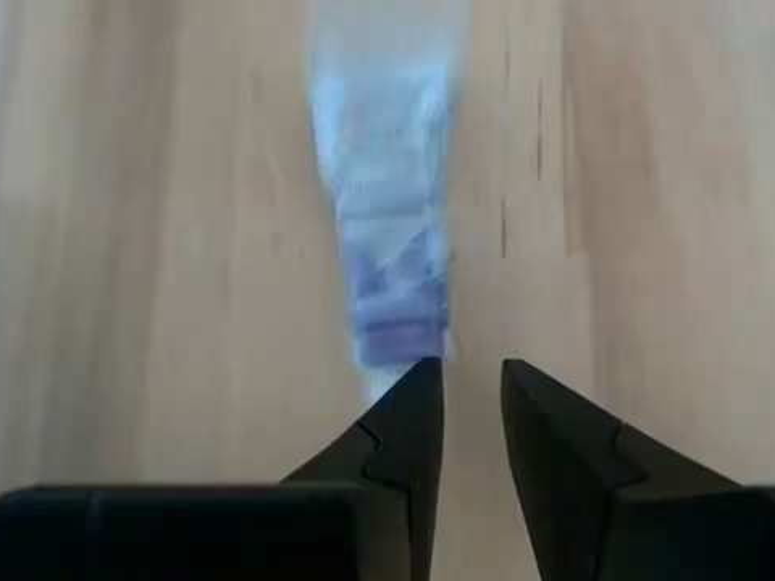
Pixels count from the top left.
What depth would a depth sensor at the camera report for the small wrapped tube seen at x=388, y=242?
(A) 5.7 cm (B) 11.8 cm
Answer: (B) 11.8 cm
The small wrapped tube seen at x=388, y=242 — left of the gripper or not?
(A) Yes (B) No
Answer: (A) Yes
